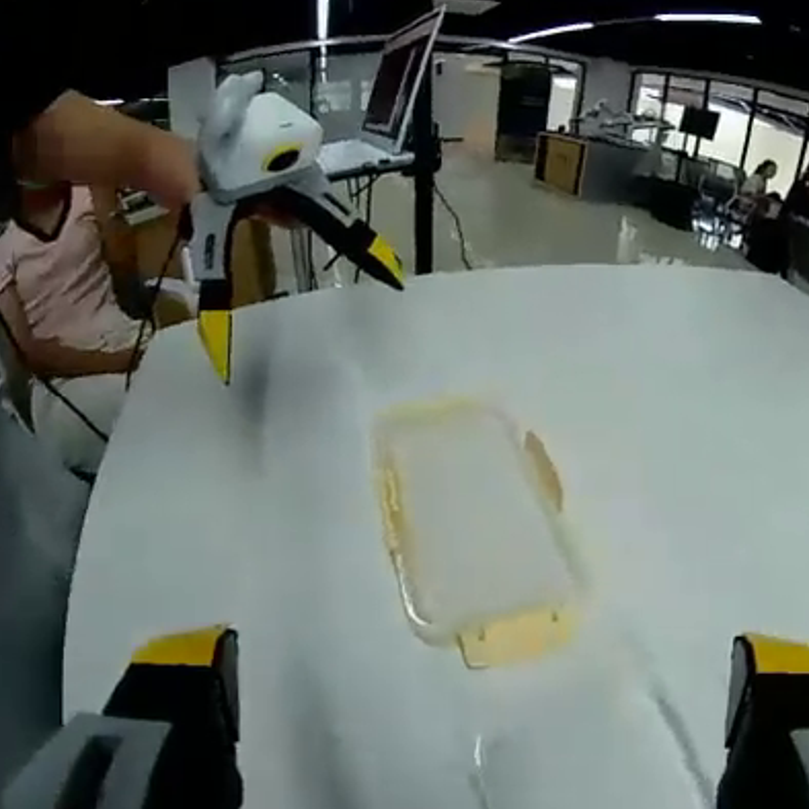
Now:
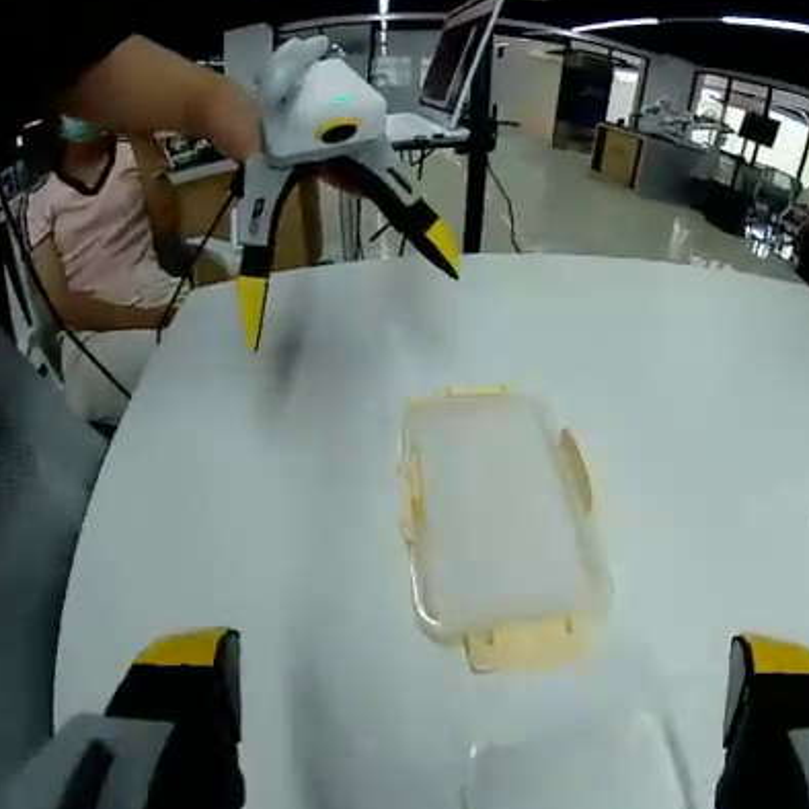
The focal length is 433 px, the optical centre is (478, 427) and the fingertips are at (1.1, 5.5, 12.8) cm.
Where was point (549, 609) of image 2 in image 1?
[534, 603]
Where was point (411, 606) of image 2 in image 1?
[402, 611]
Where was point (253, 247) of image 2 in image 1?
[210, 281]
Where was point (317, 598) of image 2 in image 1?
[310, 608]
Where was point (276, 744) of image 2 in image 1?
[277, 756]
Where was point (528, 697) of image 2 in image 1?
[525, 687]
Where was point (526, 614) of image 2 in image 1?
[513, 610]
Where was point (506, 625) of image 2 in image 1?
[495, 621]
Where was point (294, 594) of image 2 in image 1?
[288, 609]
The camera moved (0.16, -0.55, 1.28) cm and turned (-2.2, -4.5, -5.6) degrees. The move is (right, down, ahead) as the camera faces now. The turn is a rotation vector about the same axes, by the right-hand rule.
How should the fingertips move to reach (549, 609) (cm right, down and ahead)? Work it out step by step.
Same point in image 1: (534, 603)
Lens distortion: too large to triangulate
Depth by eye ≈ 21.8 cm
Right of the camera ≈ 3.8 cm
Down from the camera ≈ 9.9 cm
From the fingertips = (right, down, depth) - fingertips = (3.8, 9.9, 21.8) - (1.1, 5.5, 12.8) = (2.7, 4.4, 9.0) cm
Between the fingers? no
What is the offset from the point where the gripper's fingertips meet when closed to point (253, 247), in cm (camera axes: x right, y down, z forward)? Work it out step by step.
Same point in image 1: (210, 281)
Lens distortion: too large to triangulate
Depth by eye ≈ 24.0 cm
Right of the camera ≈ -14.9 cm
Down from the camera ≈ -11.9 cm
From the fingertips = (right, down, depth) - fingertips = (-14.9, -11.9, 24.0) - (1.1, 5.5, 12.8) = (-16.0, -17.4, 11.2) cm
Between the fingers? no
